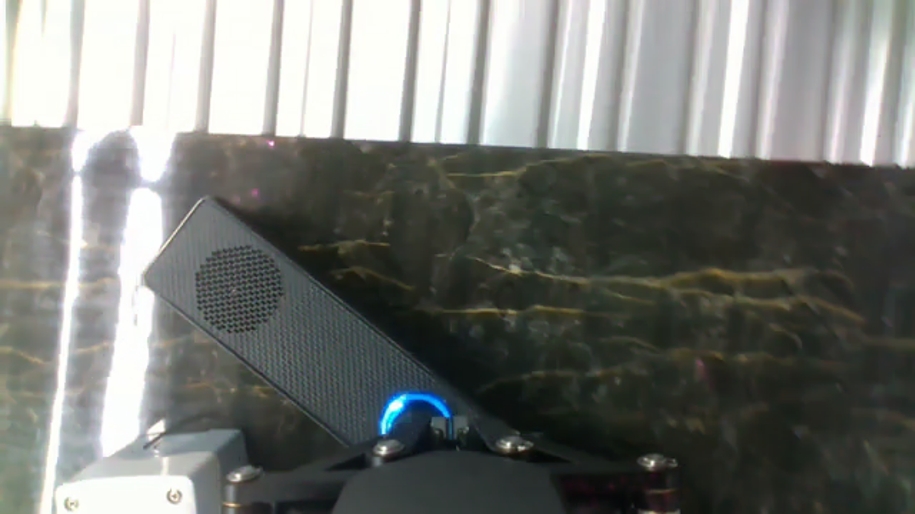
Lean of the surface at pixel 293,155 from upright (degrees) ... 90
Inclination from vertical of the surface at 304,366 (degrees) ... 87
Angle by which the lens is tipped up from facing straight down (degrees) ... 4
